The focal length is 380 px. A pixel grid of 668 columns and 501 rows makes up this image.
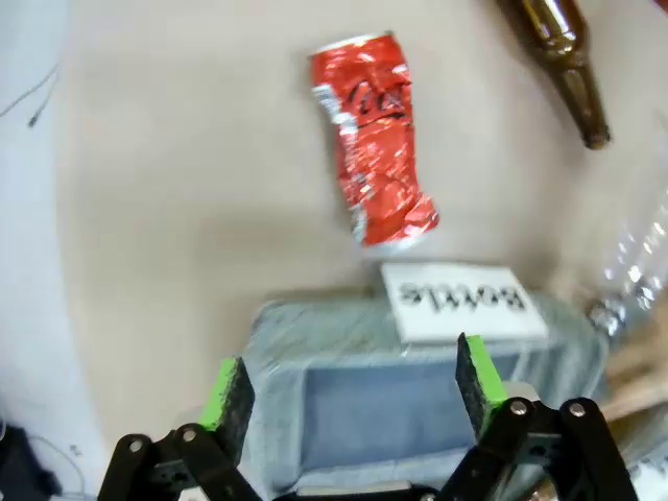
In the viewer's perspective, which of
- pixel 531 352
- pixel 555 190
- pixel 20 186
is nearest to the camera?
pixel 20 186

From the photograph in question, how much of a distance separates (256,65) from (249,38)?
0.018 metres

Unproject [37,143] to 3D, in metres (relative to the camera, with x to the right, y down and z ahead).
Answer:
(-0.202, -0.077, 0.193)

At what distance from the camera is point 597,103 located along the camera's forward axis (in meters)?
0.217

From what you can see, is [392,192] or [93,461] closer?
[392,192]

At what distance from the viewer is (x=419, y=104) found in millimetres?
235

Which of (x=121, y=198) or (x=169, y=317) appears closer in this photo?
(x=121, y=198)

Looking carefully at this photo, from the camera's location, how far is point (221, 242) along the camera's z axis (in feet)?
0.799

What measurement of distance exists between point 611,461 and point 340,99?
0.193 metres

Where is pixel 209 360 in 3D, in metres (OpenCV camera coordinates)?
(-0.096, 0.080, 0.273)

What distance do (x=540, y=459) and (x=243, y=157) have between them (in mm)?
218

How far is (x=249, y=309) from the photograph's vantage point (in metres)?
0.264

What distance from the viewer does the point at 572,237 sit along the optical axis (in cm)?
29.9

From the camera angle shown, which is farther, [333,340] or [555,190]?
[555,190]

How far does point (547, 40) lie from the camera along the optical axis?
0.635 feet

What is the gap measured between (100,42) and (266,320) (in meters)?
0.217

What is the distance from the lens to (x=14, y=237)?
0.208 metres

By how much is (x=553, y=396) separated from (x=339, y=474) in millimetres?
222

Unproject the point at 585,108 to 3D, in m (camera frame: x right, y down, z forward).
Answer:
(0.184, -0.108, 0.220)

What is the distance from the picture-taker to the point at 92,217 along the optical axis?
8.64 inches

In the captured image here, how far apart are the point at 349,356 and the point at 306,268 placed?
80mm

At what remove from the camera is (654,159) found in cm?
28.9

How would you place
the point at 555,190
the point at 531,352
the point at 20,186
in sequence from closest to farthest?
the point at 20,186 < the point at 555,190 < the point at 531,352
